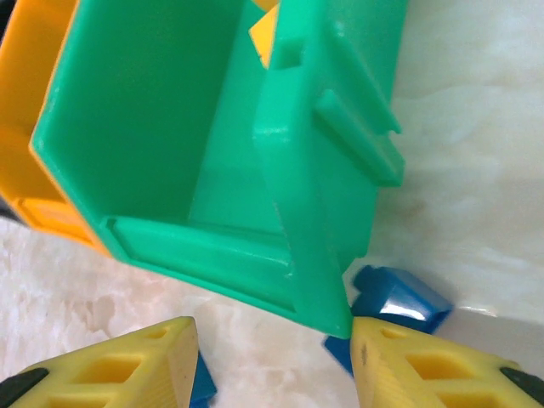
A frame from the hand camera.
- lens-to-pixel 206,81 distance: 7.5 inches
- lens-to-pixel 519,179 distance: 4.3 inches
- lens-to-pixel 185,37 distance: 7.1 inches
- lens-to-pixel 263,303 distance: 4.1 inches
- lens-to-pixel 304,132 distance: 2.4 inches
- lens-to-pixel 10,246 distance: 14.5 inches
